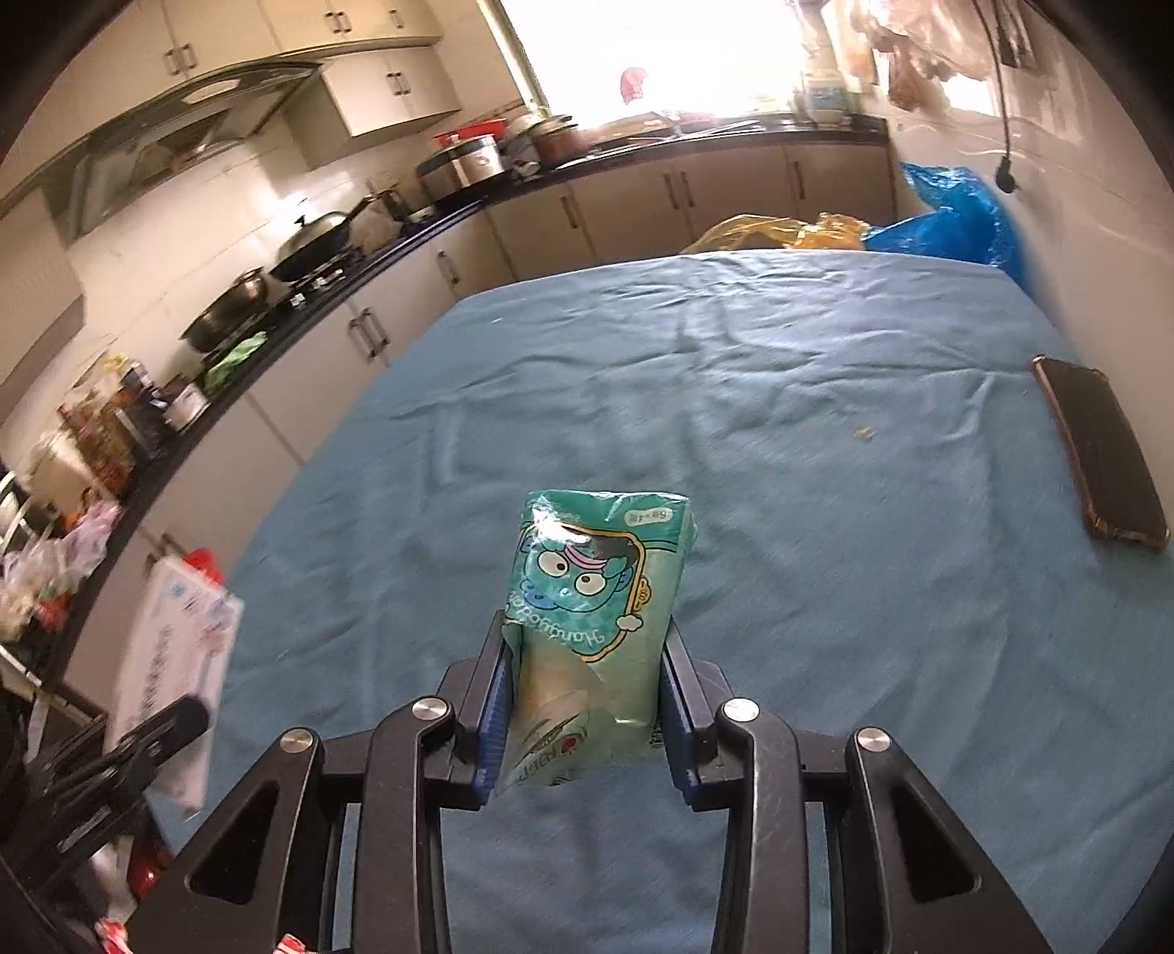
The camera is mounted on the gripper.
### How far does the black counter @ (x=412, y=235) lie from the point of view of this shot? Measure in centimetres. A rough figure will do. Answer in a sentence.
The black counter @ (x=412, y=235) lies at roughly 125 centimetres from the camera.

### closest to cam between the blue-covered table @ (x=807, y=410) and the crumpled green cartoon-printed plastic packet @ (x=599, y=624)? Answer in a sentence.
Comparing how far the blue-covered table @ (x=807, y=410) and the crumpled green cartoon-printed plastic packet @ (x=599, y=624) are from the camera, the nearer is the crumpled green cartoon-printed plastic packet.

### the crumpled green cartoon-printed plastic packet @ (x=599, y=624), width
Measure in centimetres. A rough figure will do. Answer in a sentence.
The real-world width of the crumpled green cartoon-printed plastic packet @ (x=599, y=624) is close to 4 centimetres.

